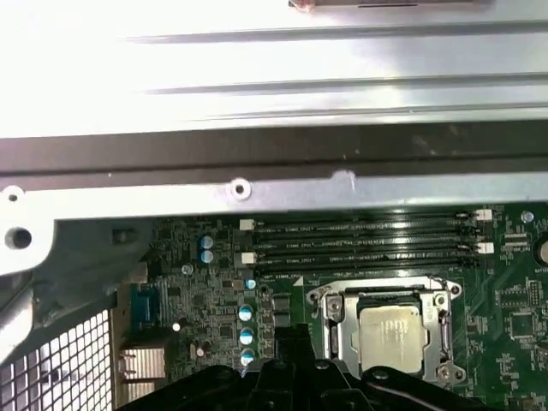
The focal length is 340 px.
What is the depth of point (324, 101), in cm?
25.3
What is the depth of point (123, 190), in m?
0.074
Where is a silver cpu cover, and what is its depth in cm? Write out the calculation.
Location: (381, 321)
Opposite edges: (323, 335), (450, 330)
Span in pixels = sqrt((450 - 323)**2 + (335 - 330)**2) = 127 px
Actual span ~ 8.2 cm
Depth = focal length * actual span / span in pixels = 340 * 8.2 / 127 = 22.0 cm
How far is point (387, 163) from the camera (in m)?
0.075
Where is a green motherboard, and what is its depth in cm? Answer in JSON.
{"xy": [233, 277], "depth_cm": 22.2}
